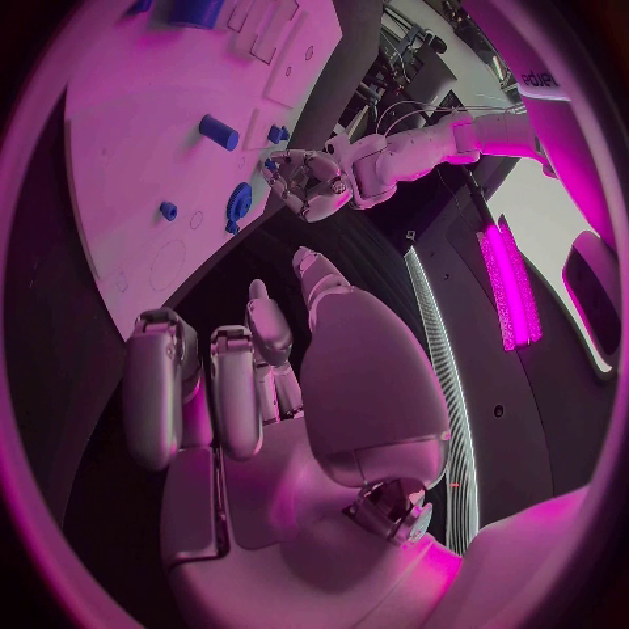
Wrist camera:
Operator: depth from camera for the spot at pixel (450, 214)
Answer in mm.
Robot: 2315 millimetres
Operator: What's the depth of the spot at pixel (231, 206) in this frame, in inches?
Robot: 9.9 inches
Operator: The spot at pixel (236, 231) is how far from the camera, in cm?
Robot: 29.8 centimetres
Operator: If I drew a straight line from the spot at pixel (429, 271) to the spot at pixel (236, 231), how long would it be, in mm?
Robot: 2935 millimetres
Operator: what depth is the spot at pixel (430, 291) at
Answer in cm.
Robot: 220.9 centimetres
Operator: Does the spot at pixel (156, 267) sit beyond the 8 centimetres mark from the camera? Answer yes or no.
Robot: yes
